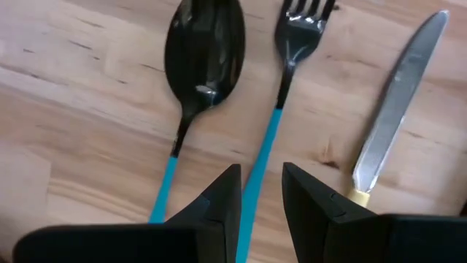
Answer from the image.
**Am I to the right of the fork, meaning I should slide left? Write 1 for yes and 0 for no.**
0

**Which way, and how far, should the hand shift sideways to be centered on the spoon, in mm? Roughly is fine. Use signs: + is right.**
-27

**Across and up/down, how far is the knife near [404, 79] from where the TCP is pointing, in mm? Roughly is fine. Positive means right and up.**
(82, 38)

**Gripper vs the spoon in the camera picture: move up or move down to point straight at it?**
up

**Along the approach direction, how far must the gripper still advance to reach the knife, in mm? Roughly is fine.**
39

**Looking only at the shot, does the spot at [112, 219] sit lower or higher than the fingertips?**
lower

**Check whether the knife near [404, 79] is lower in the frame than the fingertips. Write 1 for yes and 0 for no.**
0

